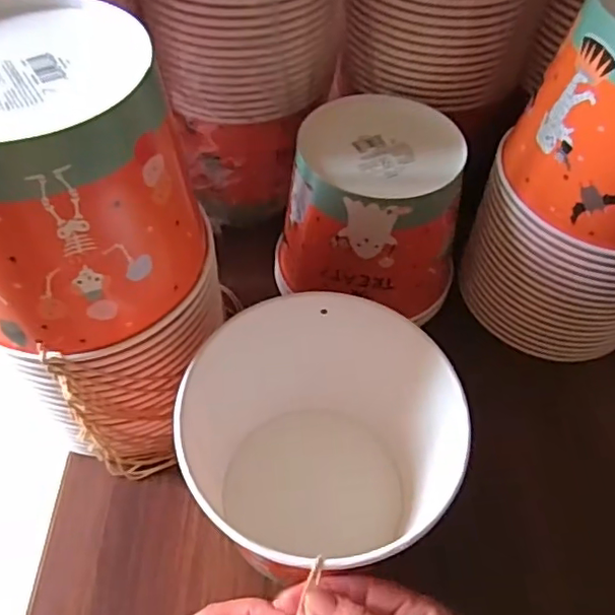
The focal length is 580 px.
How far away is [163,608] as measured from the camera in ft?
1.254

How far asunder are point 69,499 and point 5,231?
0.763ft

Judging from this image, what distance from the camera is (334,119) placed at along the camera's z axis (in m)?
0.474

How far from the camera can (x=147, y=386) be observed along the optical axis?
0.379m

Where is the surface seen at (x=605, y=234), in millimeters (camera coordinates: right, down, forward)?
(207, -50, 401)

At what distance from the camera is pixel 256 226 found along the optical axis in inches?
23.71

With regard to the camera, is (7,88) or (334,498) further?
(334,498)

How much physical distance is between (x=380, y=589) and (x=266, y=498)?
151mm

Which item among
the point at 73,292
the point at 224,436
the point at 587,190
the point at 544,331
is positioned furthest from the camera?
the point at 544,331

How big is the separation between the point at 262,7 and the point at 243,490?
34.6cm

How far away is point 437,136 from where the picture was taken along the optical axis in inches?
18.38

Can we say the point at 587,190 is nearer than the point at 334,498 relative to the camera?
Yes

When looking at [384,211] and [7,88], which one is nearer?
[7,88]

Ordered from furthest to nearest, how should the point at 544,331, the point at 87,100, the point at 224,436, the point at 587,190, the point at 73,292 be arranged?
the point at 544,331
the point at 224,436
the point at 587,190
the point at 73,292
the point at 87,100

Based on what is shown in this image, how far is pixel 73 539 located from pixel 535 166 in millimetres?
421

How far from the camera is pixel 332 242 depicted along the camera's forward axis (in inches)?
17.80

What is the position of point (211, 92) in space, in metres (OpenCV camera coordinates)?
(-0.076, -0.170, 0.457)

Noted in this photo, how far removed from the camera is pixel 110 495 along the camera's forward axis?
0.427 meters

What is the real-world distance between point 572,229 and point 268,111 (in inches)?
10.07

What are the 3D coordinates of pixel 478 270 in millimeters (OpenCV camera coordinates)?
(156, -34, 526)

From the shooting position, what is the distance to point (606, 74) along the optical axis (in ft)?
1.137

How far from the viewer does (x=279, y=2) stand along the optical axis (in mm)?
406

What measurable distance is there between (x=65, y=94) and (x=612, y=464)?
1.555 ft
